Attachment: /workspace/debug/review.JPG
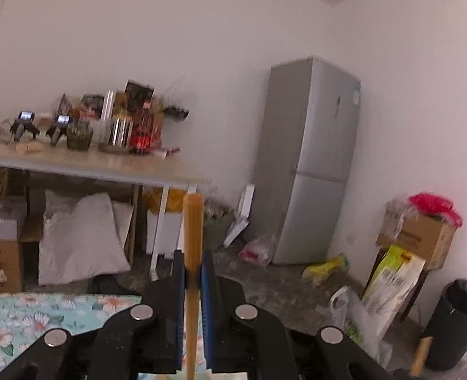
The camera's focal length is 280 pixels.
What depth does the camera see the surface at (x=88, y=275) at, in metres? 1.27 meters
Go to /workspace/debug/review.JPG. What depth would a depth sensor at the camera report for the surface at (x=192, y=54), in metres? 2.01 meters
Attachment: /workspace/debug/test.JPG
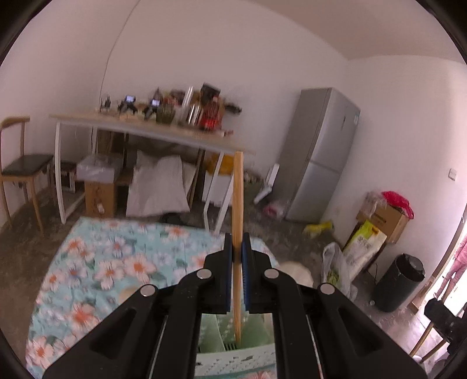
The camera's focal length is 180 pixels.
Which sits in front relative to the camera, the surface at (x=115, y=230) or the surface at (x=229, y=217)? the surface at (x=115, y=230)
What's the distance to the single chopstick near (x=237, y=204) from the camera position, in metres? 0.10 meters
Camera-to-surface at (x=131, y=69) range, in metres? 1.42 meters
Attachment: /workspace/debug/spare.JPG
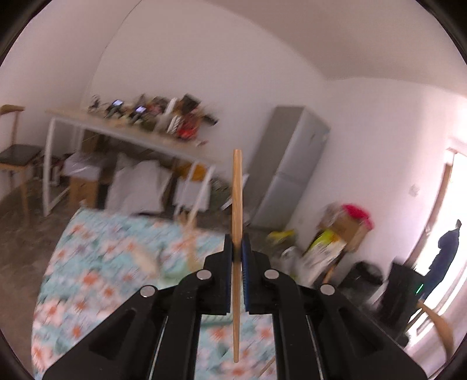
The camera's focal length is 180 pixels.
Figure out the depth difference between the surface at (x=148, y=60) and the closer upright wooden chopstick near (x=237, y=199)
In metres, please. 1.37 meters
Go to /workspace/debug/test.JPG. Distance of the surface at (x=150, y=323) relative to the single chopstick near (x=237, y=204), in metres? 0.08 meters
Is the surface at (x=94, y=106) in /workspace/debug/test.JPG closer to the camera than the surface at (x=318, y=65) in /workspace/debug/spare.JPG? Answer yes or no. yes
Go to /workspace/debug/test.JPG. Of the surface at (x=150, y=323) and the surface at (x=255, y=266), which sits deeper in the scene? the surface at (x=255, y=266)
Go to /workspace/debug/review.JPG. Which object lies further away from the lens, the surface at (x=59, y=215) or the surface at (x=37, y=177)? the surface at (x=37, y=177)
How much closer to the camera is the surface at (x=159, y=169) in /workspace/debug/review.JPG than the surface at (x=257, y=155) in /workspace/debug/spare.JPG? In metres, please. 1.34 meters
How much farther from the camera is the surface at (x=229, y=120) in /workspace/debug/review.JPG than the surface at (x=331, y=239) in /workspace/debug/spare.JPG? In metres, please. 0.80 meters
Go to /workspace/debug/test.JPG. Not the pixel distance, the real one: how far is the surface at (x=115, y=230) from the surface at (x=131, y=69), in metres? 2.06 meters
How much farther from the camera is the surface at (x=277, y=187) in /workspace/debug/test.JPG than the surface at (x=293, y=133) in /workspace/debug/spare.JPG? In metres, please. 0.29 meters
